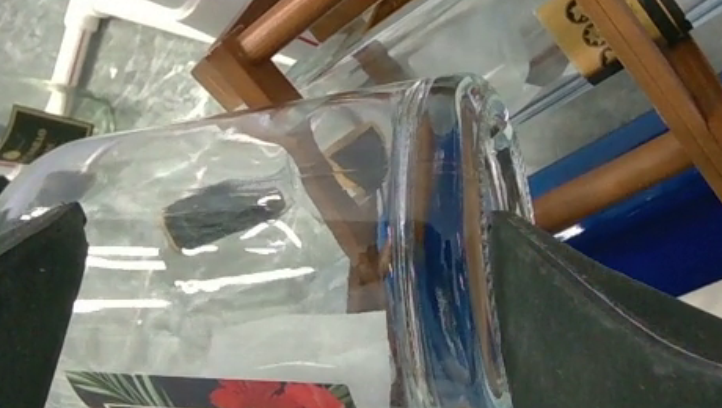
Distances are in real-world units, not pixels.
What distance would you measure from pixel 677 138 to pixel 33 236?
17.1 centimetres

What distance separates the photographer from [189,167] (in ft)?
0.569

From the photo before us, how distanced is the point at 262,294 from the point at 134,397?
0.158 ft

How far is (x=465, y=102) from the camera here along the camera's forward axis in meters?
0.158

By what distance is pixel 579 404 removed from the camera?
10.1 centimetres

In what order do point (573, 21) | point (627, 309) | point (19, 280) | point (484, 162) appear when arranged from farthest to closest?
point (573, 21) → point (484, 162) → point (19, 280) → point (627, 309)

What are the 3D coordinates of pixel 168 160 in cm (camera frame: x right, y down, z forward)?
(-5.2, -1.2, 17.9)

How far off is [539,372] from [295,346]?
0.061 metres

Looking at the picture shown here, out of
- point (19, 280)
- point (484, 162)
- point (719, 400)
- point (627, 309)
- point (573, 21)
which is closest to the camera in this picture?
point (719, 400)

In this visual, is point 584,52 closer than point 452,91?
No

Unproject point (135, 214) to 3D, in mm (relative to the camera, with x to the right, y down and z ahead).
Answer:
(-58, 3, 172)

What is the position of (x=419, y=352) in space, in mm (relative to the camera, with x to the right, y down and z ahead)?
(12, 31, 149)

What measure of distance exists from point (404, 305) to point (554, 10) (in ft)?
0.434

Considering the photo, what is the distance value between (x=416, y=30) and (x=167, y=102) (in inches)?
16.13

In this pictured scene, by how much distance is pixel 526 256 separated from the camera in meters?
0.122

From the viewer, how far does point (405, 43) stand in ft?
0.825

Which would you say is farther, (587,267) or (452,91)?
(452,91)

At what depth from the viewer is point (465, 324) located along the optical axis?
5.77 inches

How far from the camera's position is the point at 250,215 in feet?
0.529

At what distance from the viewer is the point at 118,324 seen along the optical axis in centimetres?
17.0

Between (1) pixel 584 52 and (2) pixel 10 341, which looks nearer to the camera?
(2) pixel 10 341

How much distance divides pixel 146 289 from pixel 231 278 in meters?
0.024

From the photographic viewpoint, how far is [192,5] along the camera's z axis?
32.5 centimetres
